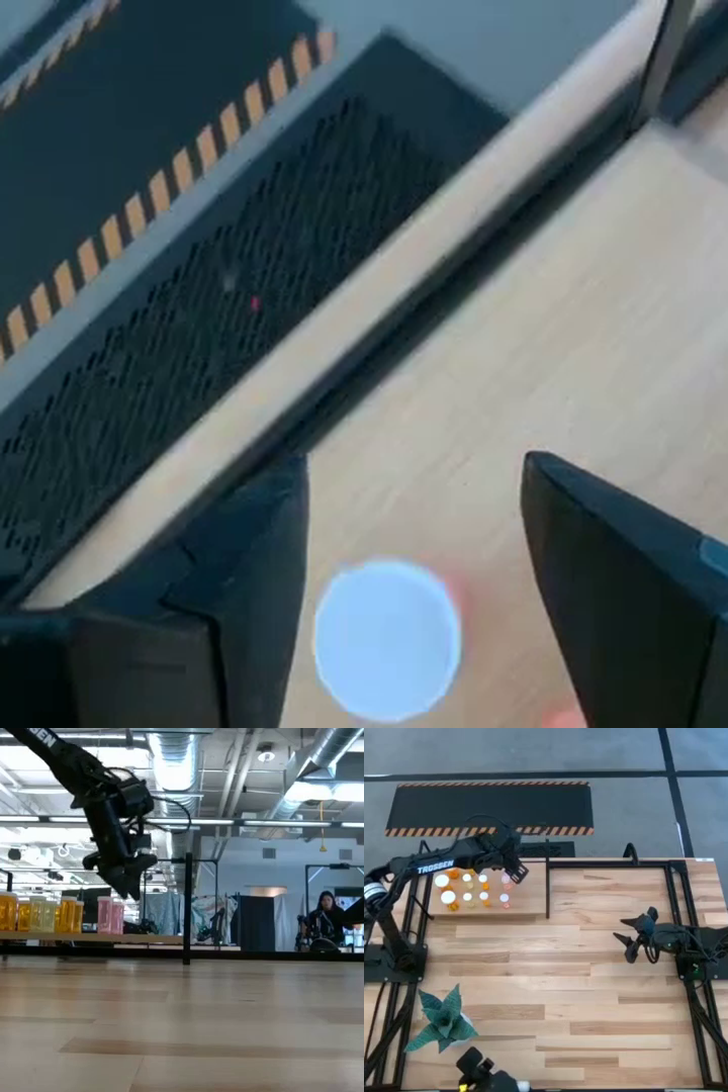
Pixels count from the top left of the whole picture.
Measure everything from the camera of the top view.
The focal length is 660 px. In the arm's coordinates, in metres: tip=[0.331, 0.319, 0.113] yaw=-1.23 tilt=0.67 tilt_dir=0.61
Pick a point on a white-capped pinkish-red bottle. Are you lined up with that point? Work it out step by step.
White-capped pinkish-red bottle: at (389, 638)
Spot straight below the gripper: (448, 516)
Offset right in the picture ≈ -0.007 m
Offset up in the picture ≈ -0.025 m
Picture right, in the arm's axes = (cos(yaw), sin(yaw)) = (cos(-1.23), sin(-1.23)) = (0.334, -0.942)
Picture up, in the arm's axes = (-sin(yaw), cos(yaw)) = (0.942, 0.334)
Move = offset right × picture right + offset up × picture up = -0.007 × (0.334, -0.942) + (-0.025) × (0.942, 0.334) = (-0.026, -0.002) m
New position = tip + move = (0.331, 0.319) + (-0.026, -0.002) = (0.305, 0.317) m
Distance to move = √((-0.026)² + (-0.002)²) = 0.026 m
Lined up (within 0.02 m)? 0.026 ≥ 0.02, so no
